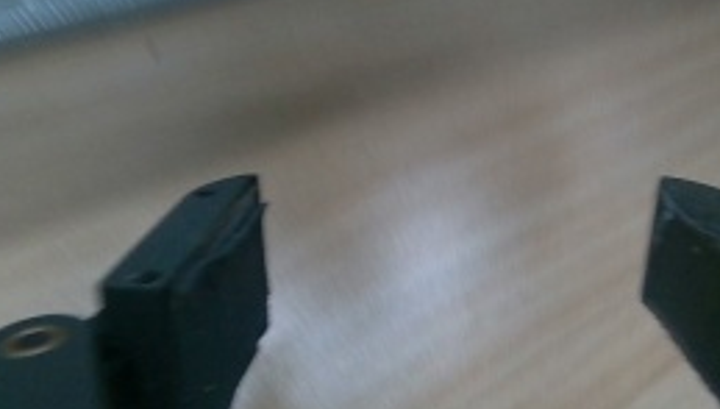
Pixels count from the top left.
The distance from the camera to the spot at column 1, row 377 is 2.8 inches.
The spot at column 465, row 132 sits 6.7 inches from the camera.
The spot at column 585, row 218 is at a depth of 6.3 inches.
